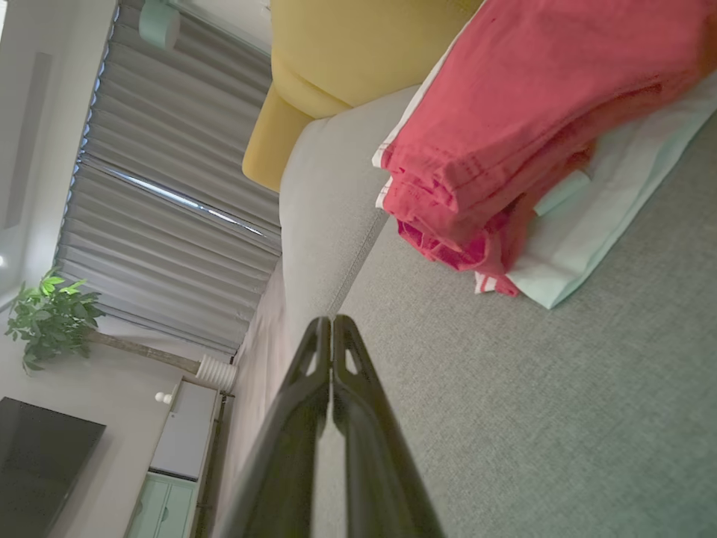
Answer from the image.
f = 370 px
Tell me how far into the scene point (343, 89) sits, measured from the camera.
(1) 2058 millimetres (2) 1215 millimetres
(2)
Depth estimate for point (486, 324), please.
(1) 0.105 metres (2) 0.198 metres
(2)
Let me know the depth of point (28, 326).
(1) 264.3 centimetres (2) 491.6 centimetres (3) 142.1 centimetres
(1)
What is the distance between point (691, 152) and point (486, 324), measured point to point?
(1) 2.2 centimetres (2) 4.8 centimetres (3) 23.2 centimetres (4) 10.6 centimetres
(4)
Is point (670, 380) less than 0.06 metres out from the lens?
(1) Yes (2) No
(2)
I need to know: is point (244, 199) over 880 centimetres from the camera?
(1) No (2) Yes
(1)
